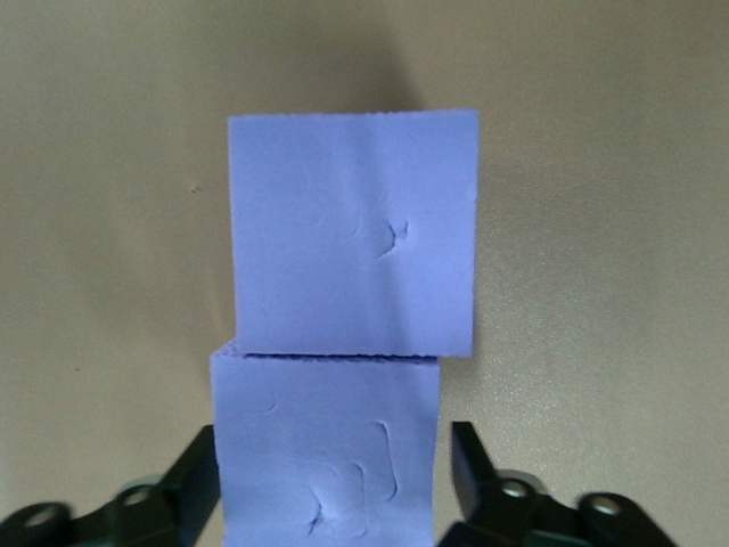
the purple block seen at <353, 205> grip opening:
0.059 m
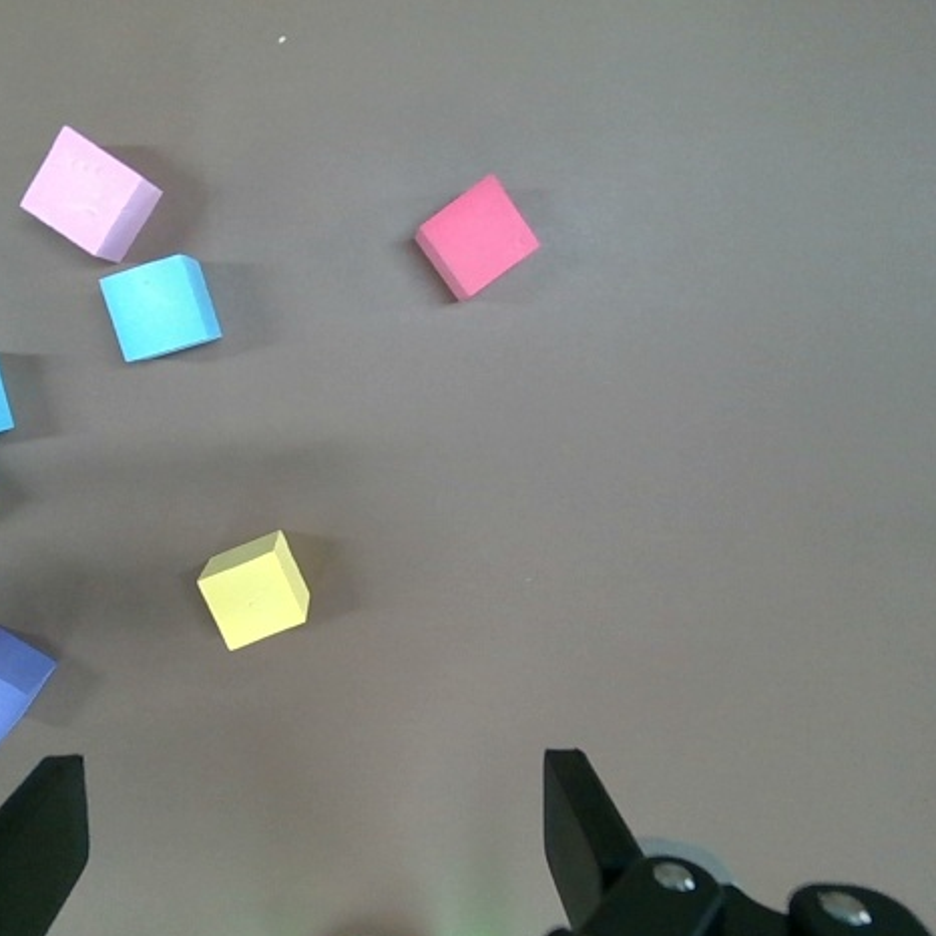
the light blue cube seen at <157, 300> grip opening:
0.069 m
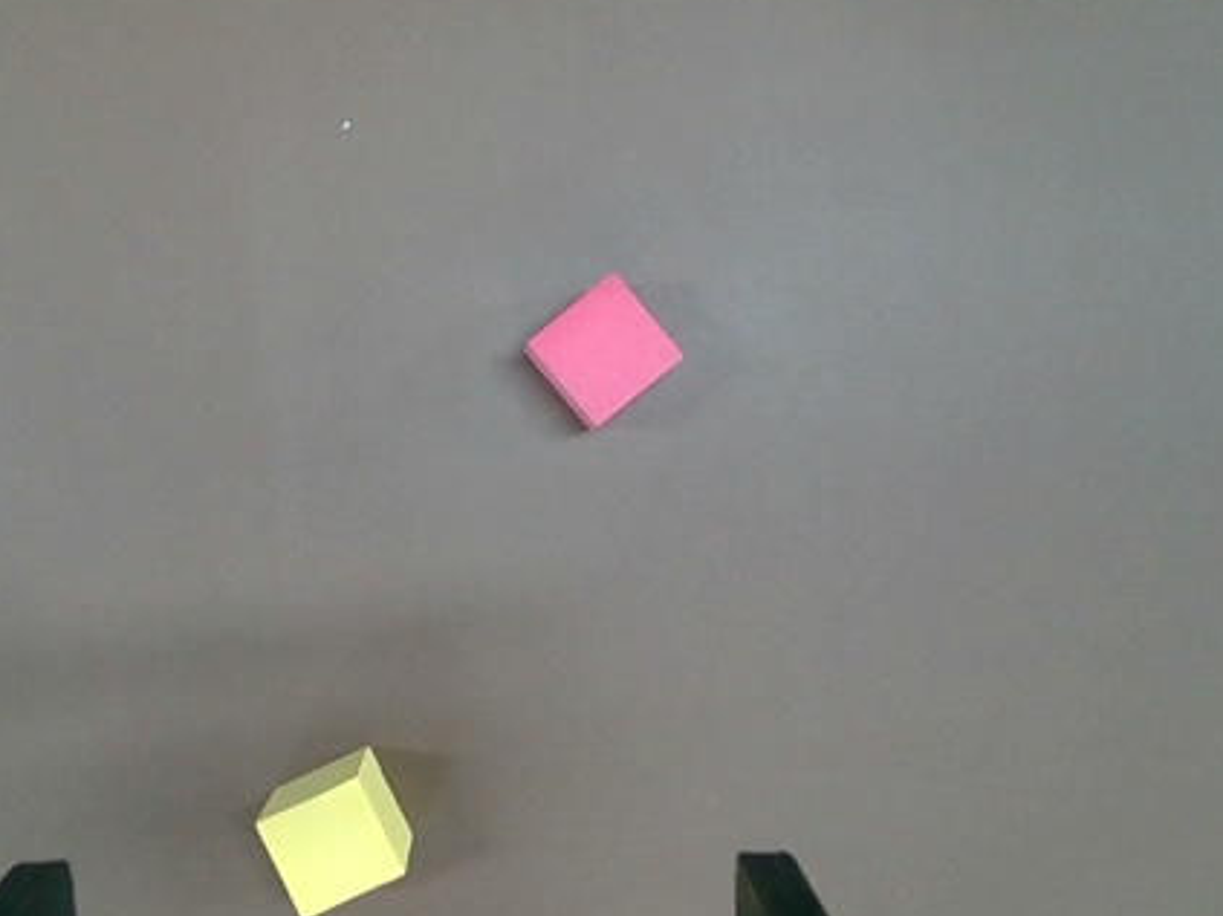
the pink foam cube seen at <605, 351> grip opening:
0.062 m
